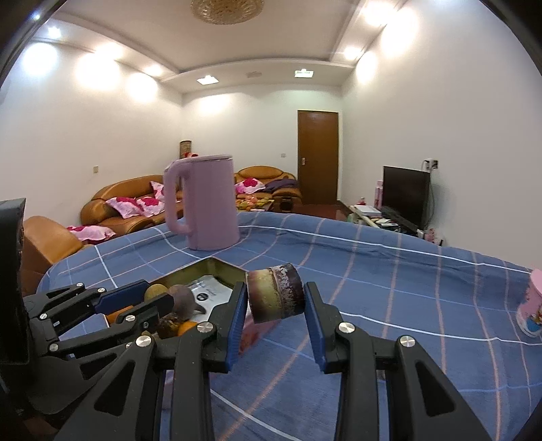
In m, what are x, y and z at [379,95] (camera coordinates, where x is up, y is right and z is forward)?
(1.759, 1.362, 1.961)

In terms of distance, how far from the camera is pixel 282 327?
0.242m

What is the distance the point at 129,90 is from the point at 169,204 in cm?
355.8

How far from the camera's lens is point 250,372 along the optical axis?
0.577ft

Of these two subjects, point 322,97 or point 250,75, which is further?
point 322,97

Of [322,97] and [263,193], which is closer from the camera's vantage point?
[263,193]

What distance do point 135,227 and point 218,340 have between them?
2.172m

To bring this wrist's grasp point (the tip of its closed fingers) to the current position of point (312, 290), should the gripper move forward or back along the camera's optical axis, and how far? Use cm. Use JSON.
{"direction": "back", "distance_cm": 2.2}

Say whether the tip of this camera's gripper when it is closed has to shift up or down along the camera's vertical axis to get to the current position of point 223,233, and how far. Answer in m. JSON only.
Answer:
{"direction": "up", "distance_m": 0.037}

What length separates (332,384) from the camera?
0.158 metres

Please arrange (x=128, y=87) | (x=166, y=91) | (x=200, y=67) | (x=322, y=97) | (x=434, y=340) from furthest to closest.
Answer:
(x=322, y=97) > (x=166, y=91) > (x=200, y=67) > (x=128, y=87) > (x=434, y=340)

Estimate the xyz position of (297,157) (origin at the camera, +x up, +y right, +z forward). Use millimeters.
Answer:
(1607, 528, 4206)

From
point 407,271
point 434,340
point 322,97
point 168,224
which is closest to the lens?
point 434,340

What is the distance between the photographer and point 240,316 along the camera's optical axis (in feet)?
0.308

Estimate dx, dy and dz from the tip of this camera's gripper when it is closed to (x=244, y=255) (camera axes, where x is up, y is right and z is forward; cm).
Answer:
(-1.0, -6.2, 30.9)

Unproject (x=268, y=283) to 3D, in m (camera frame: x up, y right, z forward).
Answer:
(-0.027, -0.003, 0.112)

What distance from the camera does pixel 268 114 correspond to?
154.55 inches

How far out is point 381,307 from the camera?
10.34 inches

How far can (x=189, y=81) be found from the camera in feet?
10.559

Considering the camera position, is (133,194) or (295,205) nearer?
(133,194)

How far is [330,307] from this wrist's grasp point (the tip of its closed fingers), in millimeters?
44

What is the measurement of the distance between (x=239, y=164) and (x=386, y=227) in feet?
11.380

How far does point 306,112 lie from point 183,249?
4.392 meters

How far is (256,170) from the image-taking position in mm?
3981

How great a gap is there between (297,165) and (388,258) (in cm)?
420.1

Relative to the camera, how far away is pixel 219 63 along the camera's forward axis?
277.0 cm

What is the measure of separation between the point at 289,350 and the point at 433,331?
199 millimetres
